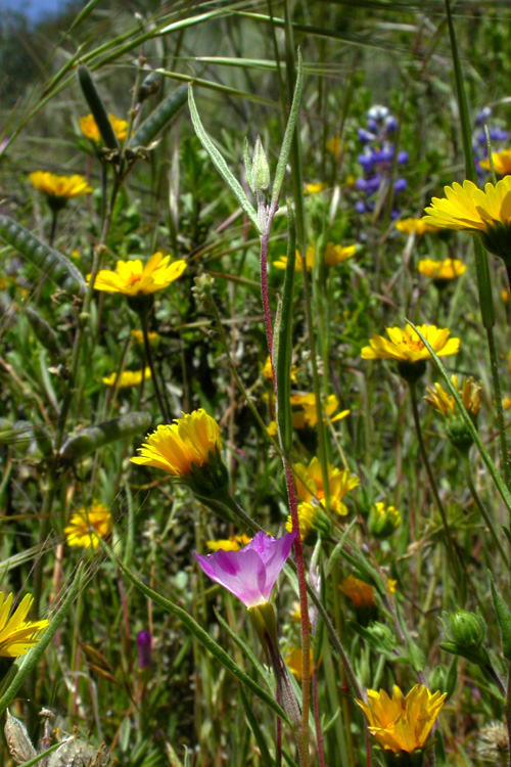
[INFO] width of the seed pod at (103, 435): 0.3 in
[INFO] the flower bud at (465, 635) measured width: 0.6 in
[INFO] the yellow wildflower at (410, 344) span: 1.5 in
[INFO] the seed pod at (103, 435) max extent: 1.5 in
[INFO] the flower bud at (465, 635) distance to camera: 13.1 in
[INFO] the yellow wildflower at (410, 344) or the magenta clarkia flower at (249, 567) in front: The magenta clarkia flower
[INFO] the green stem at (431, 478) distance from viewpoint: 16.5 in
